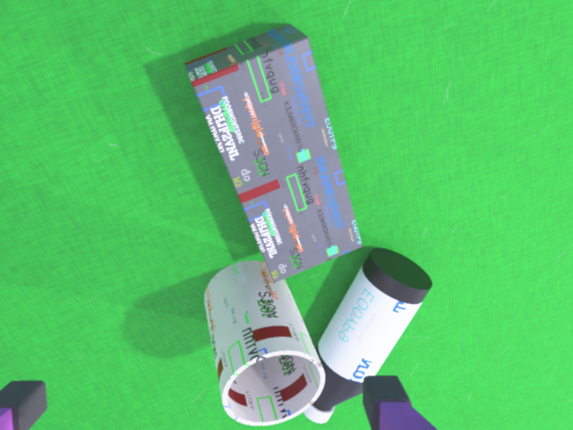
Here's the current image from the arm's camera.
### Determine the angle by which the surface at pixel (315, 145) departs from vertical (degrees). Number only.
90

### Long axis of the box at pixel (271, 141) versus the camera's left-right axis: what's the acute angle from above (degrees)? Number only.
73

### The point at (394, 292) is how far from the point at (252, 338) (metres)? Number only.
0.124

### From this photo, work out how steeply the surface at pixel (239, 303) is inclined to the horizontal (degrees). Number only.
90

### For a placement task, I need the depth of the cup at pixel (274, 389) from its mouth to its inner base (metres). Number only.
0.096

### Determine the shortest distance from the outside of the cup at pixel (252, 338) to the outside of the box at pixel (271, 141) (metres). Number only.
0.009

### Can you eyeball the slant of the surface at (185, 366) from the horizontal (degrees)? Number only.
0

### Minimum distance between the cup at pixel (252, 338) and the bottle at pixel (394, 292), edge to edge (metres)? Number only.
0.041

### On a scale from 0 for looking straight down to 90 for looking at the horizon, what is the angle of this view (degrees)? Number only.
34

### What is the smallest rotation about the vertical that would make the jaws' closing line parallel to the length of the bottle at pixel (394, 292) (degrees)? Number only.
66

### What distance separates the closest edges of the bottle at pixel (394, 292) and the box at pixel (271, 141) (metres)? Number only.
0.031

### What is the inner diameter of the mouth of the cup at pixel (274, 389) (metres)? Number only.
0.065

